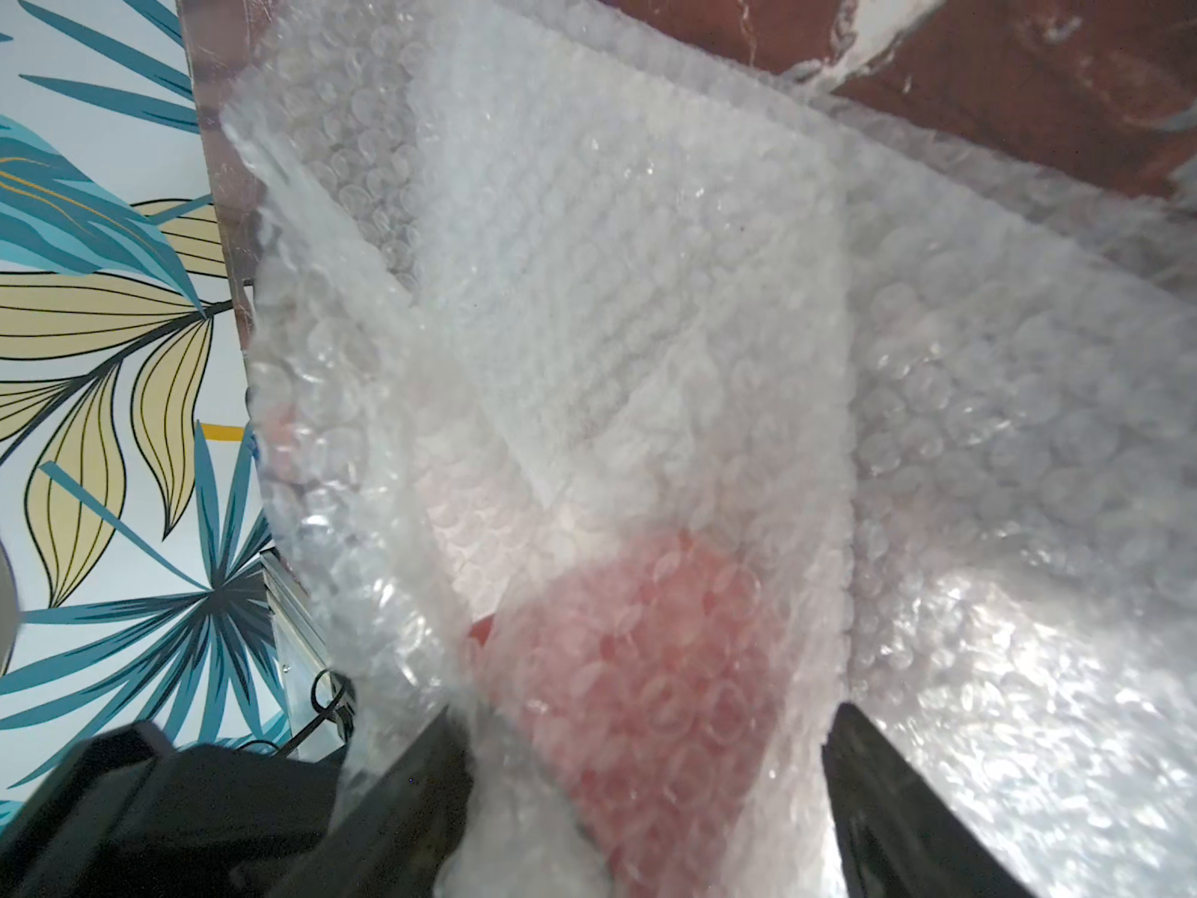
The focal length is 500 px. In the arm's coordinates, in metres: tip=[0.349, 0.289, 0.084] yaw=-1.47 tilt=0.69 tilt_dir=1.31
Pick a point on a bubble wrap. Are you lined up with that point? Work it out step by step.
Bubble wrap: at (583, 235)
Going straight down, the gripper lands at: (793, 583)
Error right in the image ≈ -0.064 m
Error up in the image ≈ 0.092 m
Image right, in the arm's axes = (cos(yaw), sin(yaw)) = (cos(-1.47), sin(-1.47)) = (0.101, -0.995)
Image up, in the arm's axes = (-sin(yaw), cos(yaw)) = (0.995, 0.101)
Move = error right × image right + error up × image up = -0.064 × (0.101, -0.995) + 0.092 × (0.995, 0.101) = (0.085, 0.073) m
Goal = tip + move = (0.349, 0.289) + (0.085, 0.073) = (0.434, 0.362) m
Length of the move = √(0.085² + 0.073²) = 0.112 m
Lined up (within 0.02 m)? 0.112 ≥ 0.02, so no
